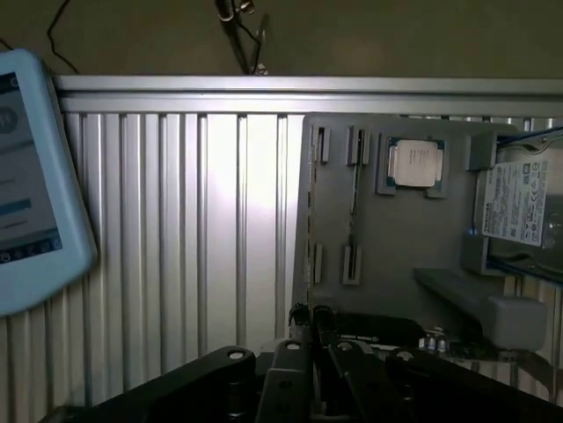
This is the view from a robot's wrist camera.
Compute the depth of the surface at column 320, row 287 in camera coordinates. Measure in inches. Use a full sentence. Relative to the camera, the surface at column 320, row 287 sits at a depth of 13.0 in.
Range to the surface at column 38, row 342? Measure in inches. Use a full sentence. Along the camera's viewing axis, the surface at column 38, row 342 is 13.8 in out.
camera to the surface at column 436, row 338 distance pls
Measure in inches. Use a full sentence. The depth of the surface at column 436, row 338 is 10.9 in.
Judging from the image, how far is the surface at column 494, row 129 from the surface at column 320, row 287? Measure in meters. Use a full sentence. The distance separating the surface at column 494, row 129 and the surface at column 320, row 287 is roughly 0.222 m.
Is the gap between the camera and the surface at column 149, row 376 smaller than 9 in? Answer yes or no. No.
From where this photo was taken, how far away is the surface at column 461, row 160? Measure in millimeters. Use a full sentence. In camera coordinates, the surface at column 461, row 160 has a depth of 324 mm.
